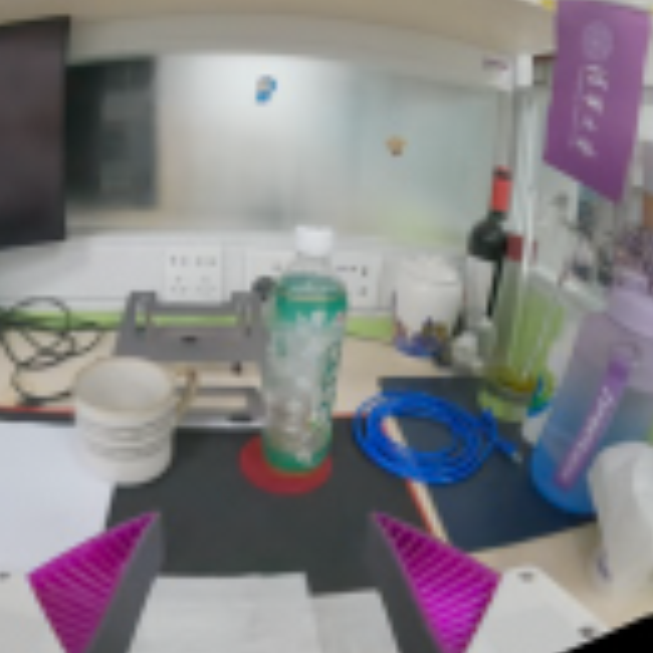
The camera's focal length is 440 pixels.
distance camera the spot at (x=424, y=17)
about 43.9 cm
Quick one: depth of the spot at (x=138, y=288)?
about 59.6 cm
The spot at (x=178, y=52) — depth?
about 49.1 cm
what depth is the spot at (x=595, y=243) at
about 44.7 cm
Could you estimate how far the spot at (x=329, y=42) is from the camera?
about 51.3 cm
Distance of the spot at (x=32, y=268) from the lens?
about 55.0 cm
